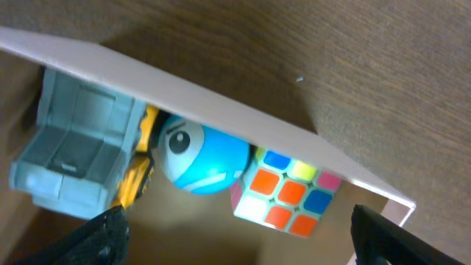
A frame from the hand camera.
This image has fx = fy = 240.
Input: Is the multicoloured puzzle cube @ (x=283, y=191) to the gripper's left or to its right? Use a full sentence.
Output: Relative to the gripper, the multicoloured puzzle cube @ (x=283, y=191) is on the right.
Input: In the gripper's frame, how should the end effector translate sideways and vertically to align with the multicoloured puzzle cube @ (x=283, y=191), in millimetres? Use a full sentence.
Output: In the gripper frame, pointing the fingers straight at the multicoloured puzzle cube @ (x=283, y=191) calls for a shift of 31 millimeters right and 25 millimeters down.
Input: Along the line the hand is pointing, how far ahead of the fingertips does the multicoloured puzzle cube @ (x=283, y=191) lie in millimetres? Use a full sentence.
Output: In the pointing direction, the distance still to close between the jaws and the multicoloured puzzle cube @ (x=283, y=191) is 49 millimeters.
